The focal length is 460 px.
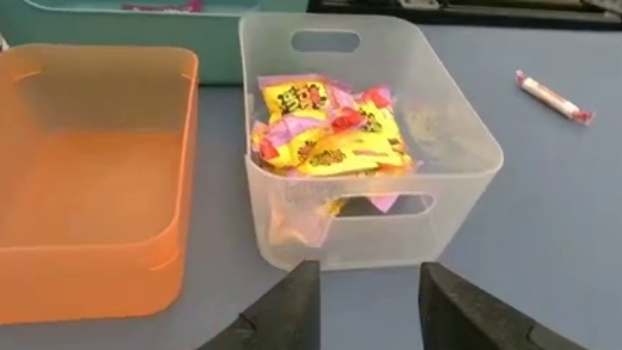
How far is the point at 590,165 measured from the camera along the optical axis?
378 mm

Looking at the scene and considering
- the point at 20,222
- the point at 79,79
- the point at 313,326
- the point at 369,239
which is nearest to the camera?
the point at 313,326

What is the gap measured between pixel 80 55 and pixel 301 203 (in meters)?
0.207

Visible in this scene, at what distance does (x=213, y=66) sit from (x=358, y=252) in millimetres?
227

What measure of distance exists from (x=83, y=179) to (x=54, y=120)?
60 millimetres

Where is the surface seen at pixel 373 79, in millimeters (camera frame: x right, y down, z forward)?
(54, -82, 395)

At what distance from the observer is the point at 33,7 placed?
34.4 centimetres

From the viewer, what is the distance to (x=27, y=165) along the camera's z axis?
321 mm

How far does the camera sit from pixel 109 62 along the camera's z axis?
0.331m

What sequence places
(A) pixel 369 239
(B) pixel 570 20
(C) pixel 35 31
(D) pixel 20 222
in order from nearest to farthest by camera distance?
(A) pixel 369 239 → (D) pixel 20 222 → (C) pixel 35 31 → (B) pixel 570 20

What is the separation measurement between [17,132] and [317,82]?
0.708 feet

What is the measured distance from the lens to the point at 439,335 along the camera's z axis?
0.284 ft

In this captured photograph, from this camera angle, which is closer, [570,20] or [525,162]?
[525,162]

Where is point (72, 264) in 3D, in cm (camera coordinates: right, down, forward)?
(-10.8, 4.1, 20.9)

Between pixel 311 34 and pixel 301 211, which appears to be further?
pixel 311 34

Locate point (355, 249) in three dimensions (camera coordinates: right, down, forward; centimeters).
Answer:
(2.6, 4.3, 26.2)

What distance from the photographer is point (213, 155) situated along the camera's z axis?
353 millimetres

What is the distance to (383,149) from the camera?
0.307 m

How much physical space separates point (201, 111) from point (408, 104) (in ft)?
0.572

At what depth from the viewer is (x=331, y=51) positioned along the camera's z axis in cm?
37.7

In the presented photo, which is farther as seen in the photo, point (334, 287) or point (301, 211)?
point (334, 287)

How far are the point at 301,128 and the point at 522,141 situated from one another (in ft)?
0.720

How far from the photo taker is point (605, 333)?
0.829 ft
